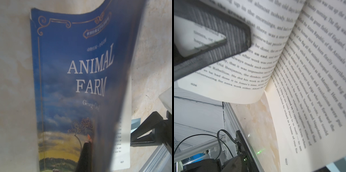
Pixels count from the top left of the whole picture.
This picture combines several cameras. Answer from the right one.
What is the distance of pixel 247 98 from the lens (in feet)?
0.445

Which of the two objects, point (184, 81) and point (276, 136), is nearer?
point (184, 81)

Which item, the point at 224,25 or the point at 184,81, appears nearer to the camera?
the point at 224,25

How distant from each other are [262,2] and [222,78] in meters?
0.068

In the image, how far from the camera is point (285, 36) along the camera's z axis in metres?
0.090

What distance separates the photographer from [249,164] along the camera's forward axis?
288 millimetres

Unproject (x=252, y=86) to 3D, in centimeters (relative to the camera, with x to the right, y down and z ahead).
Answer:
(-0.7, 0.0, 12.1)

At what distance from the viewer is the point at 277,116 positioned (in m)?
0.162

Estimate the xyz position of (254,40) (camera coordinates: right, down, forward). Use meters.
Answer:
(-0.003, -0.031, 0.085)

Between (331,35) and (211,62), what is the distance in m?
0.092

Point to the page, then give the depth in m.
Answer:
[323,93], 0.091 m

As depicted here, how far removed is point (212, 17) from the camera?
0.070 m

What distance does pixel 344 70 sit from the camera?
0.075m

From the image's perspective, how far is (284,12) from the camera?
7.6 centimetres

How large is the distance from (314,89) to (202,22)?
0.096 m

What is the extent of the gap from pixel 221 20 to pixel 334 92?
9.3 cm

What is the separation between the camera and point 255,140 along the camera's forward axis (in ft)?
0.866
